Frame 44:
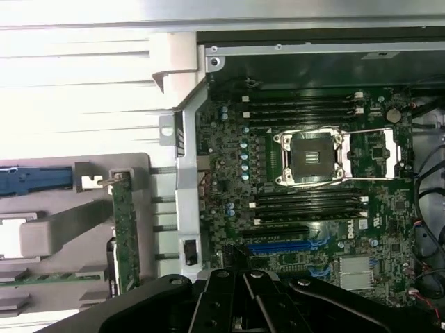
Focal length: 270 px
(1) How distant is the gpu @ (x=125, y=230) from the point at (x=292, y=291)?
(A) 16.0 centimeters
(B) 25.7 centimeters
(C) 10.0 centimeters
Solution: (B)
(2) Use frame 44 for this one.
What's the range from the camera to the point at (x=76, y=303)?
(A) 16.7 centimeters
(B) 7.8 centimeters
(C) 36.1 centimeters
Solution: (C)
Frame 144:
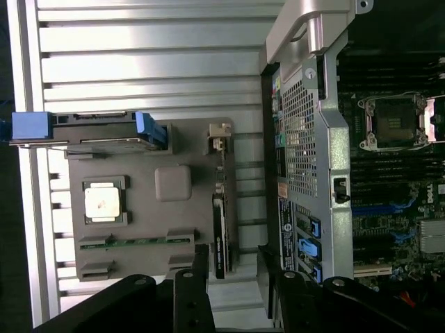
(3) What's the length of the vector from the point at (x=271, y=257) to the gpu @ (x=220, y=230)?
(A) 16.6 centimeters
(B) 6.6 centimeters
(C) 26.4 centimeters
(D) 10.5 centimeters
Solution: (A)
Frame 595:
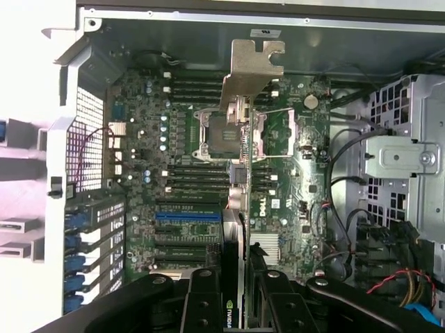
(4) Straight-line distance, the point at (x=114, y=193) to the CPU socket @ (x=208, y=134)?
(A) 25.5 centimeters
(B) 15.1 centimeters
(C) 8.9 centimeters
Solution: (B)
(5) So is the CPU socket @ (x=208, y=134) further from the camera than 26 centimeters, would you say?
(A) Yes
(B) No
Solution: (A)
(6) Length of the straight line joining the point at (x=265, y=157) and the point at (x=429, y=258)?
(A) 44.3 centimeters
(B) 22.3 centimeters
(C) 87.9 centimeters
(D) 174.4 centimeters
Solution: (B)
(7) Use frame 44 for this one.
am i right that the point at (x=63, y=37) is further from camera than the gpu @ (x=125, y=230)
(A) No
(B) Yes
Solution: (B)
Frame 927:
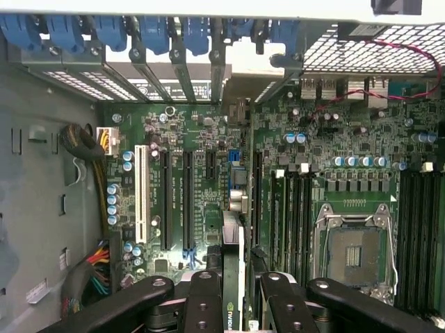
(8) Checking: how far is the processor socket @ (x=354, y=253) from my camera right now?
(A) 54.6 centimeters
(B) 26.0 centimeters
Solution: (B)
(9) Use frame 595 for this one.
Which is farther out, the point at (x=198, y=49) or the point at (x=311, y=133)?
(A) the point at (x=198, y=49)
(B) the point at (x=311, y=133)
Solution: (B)
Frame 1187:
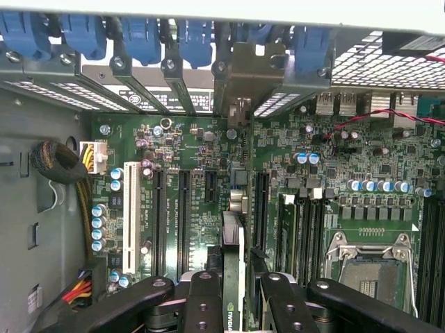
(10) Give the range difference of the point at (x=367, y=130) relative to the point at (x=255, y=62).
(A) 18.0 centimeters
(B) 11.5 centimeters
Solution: (B)
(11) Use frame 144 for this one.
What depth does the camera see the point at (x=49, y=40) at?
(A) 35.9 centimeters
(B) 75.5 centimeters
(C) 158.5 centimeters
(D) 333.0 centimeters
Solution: (A)
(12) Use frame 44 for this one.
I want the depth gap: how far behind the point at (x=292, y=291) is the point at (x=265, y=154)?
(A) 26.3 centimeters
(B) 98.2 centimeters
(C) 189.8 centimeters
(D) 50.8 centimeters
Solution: (A)
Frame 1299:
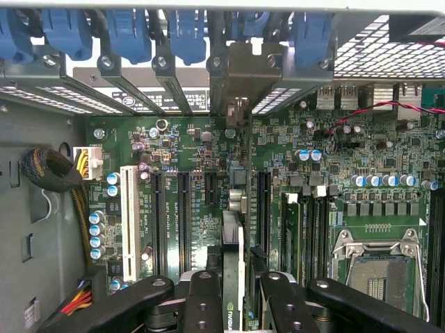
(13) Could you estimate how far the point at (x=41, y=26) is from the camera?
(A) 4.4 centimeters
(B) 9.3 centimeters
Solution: (B)
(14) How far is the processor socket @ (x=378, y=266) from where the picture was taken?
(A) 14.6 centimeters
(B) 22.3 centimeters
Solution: (B)
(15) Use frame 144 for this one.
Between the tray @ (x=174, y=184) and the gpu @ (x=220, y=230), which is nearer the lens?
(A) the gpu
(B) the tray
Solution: (B)
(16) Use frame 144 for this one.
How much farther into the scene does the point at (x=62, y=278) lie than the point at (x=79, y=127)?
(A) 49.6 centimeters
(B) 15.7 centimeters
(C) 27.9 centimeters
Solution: (B)
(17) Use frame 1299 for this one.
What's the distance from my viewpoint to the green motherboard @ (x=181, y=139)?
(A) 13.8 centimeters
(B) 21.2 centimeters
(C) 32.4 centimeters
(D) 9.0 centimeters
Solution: (B)
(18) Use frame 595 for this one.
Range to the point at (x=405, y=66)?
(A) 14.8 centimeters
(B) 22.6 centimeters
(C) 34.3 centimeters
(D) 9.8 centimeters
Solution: (C)
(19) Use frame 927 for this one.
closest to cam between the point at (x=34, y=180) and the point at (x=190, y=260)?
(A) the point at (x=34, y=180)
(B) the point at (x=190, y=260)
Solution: (A)
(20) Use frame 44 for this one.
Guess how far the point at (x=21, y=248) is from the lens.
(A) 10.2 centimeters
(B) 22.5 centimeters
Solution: (B)
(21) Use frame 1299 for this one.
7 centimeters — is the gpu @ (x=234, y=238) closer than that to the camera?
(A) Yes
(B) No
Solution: (B)
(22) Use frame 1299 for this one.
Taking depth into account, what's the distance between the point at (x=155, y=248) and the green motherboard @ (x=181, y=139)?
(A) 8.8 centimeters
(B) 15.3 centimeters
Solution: (A)
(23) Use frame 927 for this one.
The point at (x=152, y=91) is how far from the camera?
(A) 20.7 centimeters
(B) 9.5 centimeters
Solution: (A)
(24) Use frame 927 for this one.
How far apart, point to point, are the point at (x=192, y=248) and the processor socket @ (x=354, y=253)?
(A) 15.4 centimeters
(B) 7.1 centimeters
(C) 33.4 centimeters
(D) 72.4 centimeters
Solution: (A)
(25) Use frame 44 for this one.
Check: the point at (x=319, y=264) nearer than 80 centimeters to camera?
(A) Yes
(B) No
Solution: (A)
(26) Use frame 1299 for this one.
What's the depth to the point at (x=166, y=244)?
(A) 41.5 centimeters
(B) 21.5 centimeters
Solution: (B)
